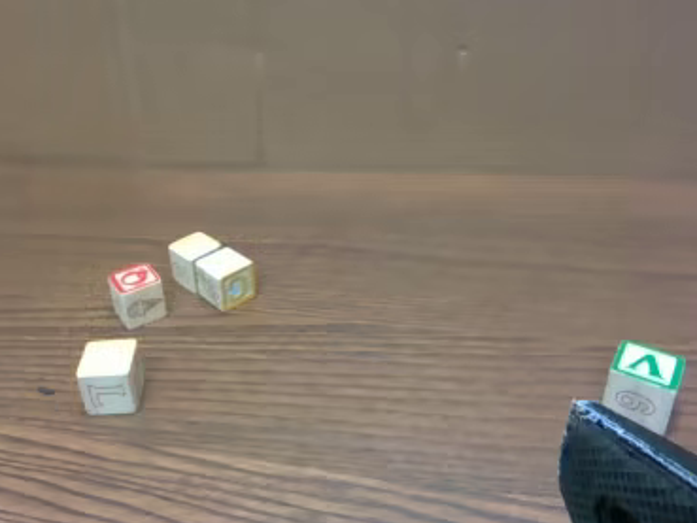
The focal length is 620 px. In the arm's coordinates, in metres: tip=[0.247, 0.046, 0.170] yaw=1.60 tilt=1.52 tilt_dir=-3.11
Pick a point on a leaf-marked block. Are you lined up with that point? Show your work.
Leaf-marked block: at (646, 369)
Spot straight below the gripper: below the picture
Gap right in the picture: about 0.182 m
Gap up in the picture: about 0.168 m
Picture right, in the arm's axes = (cos(yaw), sin(yaw)) = (cos(1.60), sin(1.60)) = (-0.029, 1.000)
Picture up, in the arm's axes = (-sin(yaw), cos(yaw)) = (-1.000, -0.029)
Move = gap right * picture right + gap up * picture up = 0.182 * (-0.029, 1.000) + 0.168 * (-1.000, -0.029) = (-0.173, 0.177) m
New position = tip + move = (0.247, 0.046) + (-0.173, 0.177) = (0.074, 0.223) m
Distance to move = sqrt((-0.173)^2 + 0.177^2) = 0.248 m
Lined up (within 0.02 m)? 0.248 >= 0.02, so no
